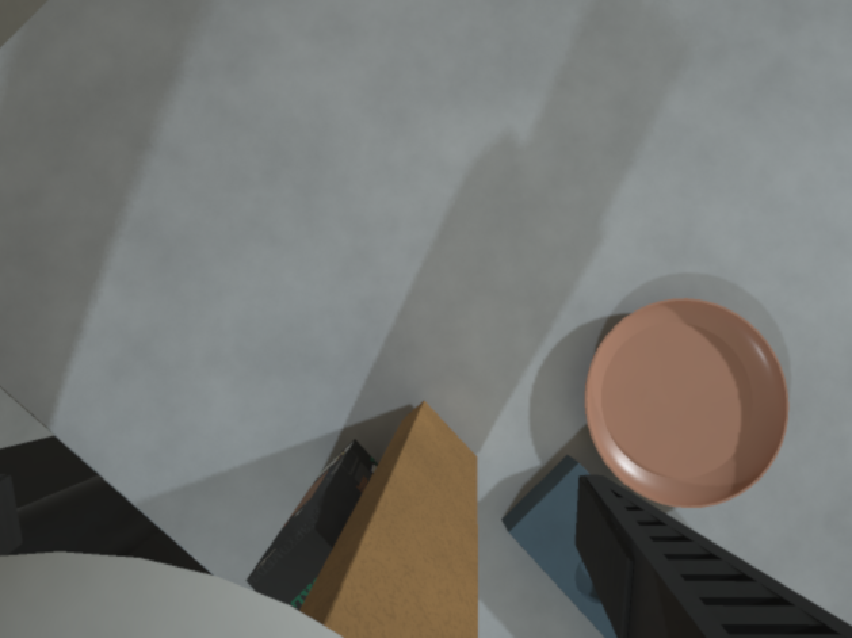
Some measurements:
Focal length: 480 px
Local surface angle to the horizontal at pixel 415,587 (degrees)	79
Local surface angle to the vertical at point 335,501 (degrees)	0
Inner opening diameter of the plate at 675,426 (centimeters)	14.1
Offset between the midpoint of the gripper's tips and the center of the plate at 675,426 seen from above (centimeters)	21.6
